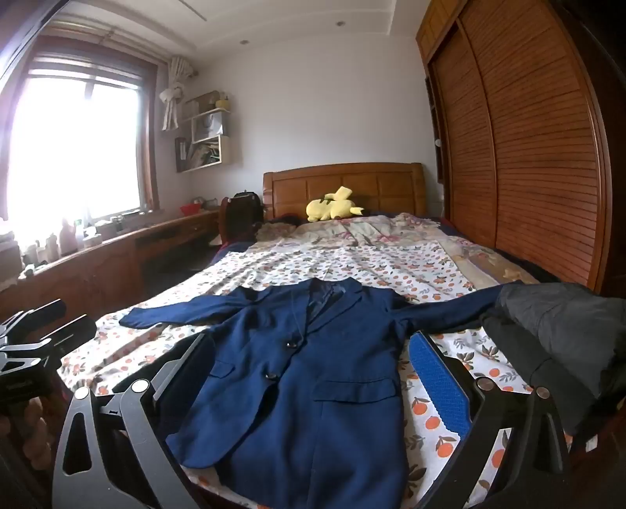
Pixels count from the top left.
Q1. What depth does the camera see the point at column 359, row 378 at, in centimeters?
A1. Around 36.2 cm.

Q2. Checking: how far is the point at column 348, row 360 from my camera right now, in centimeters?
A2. Around 42.3 cm.

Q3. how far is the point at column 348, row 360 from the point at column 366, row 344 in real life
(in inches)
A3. Around 2.4 in.

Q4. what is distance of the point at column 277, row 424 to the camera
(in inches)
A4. Around 11.6 in.

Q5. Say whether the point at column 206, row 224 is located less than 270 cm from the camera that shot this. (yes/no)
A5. Yes.

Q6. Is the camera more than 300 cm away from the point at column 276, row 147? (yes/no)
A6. No.

